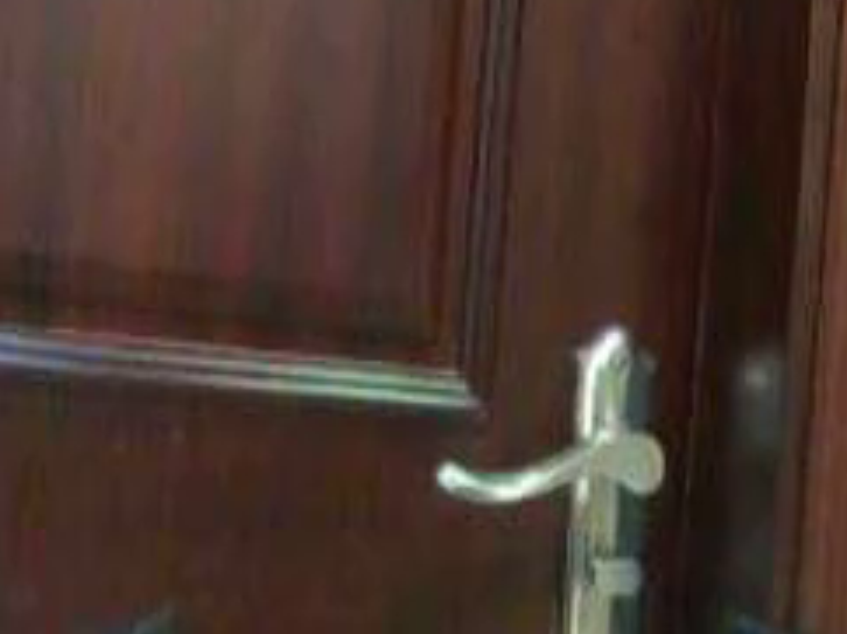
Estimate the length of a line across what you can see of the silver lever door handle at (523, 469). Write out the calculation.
Real span ≈ 11.0 cm
Edges: (438, 476), (662, 460)
Span in pixels = sqrt((662 - 438)^2 + (476 - 460)^2) = 225 px
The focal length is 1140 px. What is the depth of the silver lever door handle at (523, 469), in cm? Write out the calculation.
Depth = focal length * real span / span in pixels = 1140 * 11.0 / 225 = 55.7 cm
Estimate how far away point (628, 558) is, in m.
0.578
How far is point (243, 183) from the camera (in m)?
0.573
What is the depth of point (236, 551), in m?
0.564
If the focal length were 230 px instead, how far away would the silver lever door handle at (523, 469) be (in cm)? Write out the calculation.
Depth = focal length * real span / span in pixels = 230 * 11.0 / 225 = 11.2 cm
